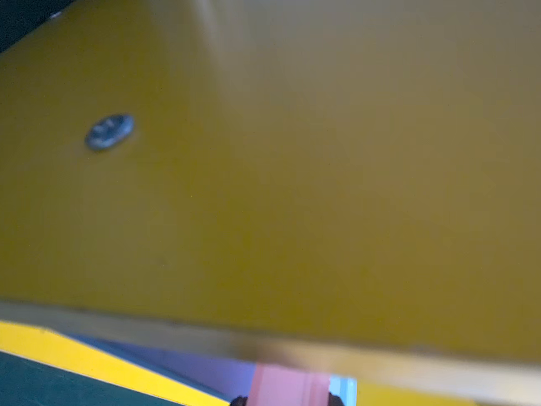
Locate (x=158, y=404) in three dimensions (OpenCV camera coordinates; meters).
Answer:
(-0.104, 0.175, 0.246)

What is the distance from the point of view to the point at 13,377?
154 millimetres

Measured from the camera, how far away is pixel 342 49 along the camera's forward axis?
0.065 m

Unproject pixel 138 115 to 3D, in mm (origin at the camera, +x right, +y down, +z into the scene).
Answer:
(-31, -19, 73)

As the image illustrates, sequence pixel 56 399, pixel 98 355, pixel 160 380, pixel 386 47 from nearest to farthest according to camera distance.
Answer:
1. pixel 386 47
2. pixel 56 399
3. pixel 98 355
4. pixel 160 380

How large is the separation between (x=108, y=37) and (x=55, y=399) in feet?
0.640

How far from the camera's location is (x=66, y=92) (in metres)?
0.096

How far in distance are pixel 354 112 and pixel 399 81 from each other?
0.011m

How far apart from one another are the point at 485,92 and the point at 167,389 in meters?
0.307

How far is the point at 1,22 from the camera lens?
0.562ft

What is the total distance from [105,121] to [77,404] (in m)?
0.203

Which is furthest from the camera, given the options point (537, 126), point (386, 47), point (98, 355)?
point (98, 355)

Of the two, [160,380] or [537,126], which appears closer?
[537,126]

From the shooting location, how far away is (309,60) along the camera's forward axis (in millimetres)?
66

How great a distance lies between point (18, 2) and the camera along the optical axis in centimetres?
18.0

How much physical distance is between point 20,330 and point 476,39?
22.7 centimetres

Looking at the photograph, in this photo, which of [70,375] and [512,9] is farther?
[70,375]

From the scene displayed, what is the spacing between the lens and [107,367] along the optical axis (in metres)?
0.203

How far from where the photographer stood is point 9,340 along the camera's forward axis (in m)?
0.154

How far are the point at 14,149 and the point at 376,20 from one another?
0.096 m

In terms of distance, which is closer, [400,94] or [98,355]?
[400,94]

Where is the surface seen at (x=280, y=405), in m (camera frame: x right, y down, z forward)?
(0.003, 0.050, 0.068)

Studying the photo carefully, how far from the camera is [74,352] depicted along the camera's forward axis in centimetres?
18.3
